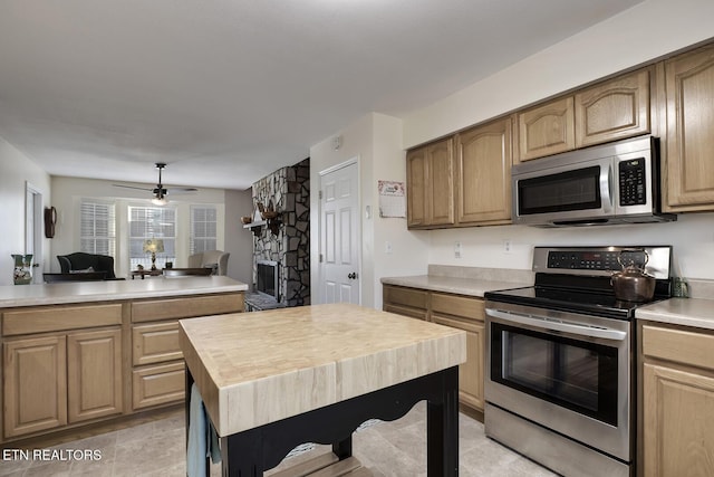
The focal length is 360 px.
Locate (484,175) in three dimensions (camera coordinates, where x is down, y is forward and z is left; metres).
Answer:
(-0.47, 2.69, -0.97)

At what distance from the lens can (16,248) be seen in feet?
14.4

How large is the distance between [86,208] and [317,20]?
6771 mm

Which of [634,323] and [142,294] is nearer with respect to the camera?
[634,323]

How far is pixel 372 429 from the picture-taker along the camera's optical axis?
2.32 metres

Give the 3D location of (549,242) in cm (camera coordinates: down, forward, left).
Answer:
(3, 254, -138)

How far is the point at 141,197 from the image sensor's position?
23.4 feet

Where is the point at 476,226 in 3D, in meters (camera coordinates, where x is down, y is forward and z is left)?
(-0.10, 2.84, -0.96)

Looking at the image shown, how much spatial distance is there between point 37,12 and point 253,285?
6.26 m

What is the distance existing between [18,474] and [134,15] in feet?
8.16

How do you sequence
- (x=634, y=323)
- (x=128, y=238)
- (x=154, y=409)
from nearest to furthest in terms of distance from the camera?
(x=634, y=323)
(x=154, y=409)
(x=128, y=238)

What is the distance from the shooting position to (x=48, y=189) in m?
6.12

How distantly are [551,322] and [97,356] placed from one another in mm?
2660

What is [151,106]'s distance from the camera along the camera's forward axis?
10.5 ft

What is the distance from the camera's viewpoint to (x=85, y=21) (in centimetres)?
197

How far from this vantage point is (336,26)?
2012 millimetres

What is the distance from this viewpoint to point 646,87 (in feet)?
6.04

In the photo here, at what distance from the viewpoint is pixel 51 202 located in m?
6.32

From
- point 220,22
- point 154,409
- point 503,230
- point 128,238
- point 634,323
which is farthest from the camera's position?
point 128,238

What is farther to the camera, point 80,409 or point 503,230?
point 503,230

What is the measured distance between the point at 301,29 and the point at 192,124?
2.14 m

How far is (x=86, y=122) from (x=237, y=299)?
8.55ft

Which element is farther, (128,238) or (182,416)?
(128,238)
